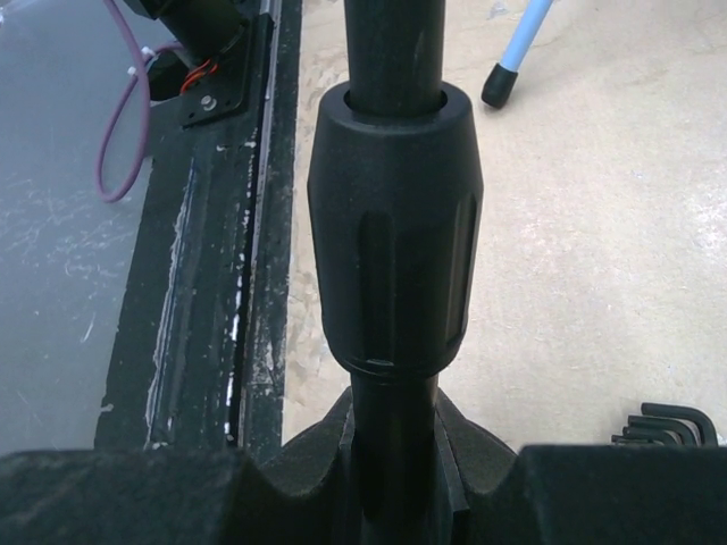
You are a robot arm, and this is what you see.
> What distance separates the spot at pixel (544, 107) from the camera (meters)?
0.330 meters
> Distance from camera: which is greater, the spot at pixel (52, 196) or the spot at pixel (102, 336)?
the spot at pixel (52, 196)
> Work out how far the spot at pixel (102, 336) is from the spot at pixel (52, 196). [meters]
0.201 meters
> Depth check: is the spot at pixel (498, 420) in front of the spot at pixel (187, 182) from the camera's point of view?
yes
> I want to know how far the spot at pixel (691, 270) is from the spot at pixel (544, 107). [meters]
0.148 meters
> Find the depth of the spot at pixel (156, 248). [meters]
0.423 meters
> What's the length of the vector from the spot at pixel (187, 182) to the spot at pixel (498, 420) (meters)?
0.330 meters
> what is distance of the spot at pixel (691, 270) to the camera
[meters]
0.249 meters
